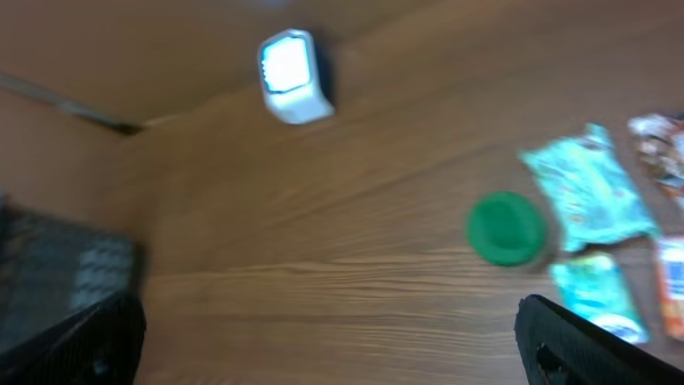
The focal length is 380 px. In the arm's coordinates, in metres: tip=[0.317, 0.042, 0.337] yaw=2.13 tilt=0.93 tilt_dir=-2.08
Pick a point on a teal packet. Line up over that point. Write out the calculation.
Teal packet: at (590, 191)
Going straight down, the gripper lands at: (527, 313)
Error right in the picture: about 0.073 m
Error up in the picture: about 0.110 m
Picture right, in the arm's axes = (cos(yaw), sin(yaw)) = (cos(2.13), sin(2.13)) = (-0.531, 0.848)
Picture up, in the arm's axes = (-sin(yaw), cos(yaw)) = (-0.848, -0.531)
Move = error right * picture right + error up * picture up = 0.073 * (-0.531, 0.848) + 0.110 * (-0.848, -0.531) = (-0.132, 0.003) m
New position = tip + move = (0.317, 0.042) + (-0.132, 0.003) = (0.185, 0.045) m
Distance to move = sqrt((-0.132)^2 + 0.003^2) = 0.132 m
Lined up to begin with (within 0.02 m)? 0.132 >= 0.02, so no
